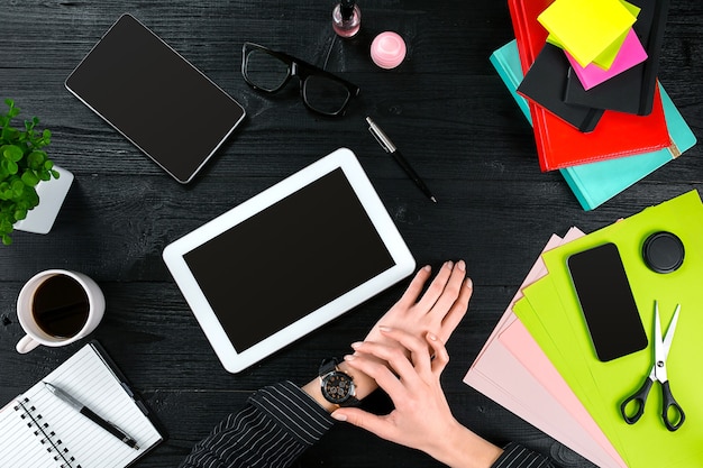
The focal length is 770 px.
* **distance from camera to the surface at 554,199:** 36.5 inches
* **distance camera to the black pen at pixel 92,415:** 35.4 inches
* **the black eyeglasses camera depth:** 36.0 inches
